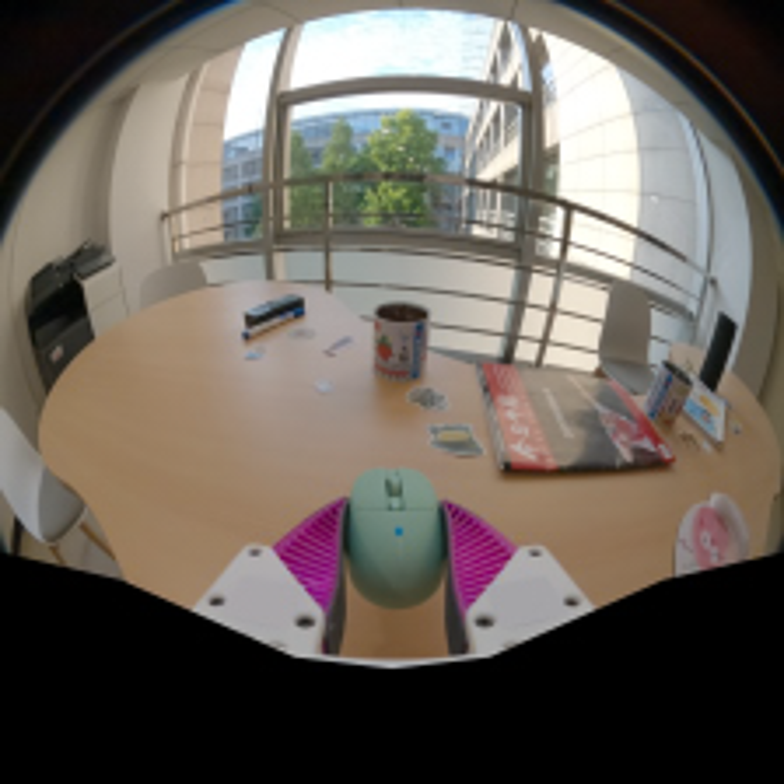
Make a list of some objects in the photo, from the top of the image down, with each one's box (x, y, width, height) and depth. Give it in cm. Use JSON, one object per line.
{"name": "white chair", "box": [140, 262, 66, 46], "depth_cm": 104.0}
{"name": "white chair", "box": [598, 280, 56, 116], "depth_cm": 106.9}
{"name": "patterned can", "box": [374, 301, 56, 81], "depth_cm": 36.5}
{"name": "red and black book", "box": [476, 364, 200, 108], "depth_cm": 34.1}
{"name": "sticker", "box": [406, 388, 42, 22], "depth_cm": 37.8}
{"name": "sticker", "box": [427, 424, 56, 31], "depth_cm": 31.8}

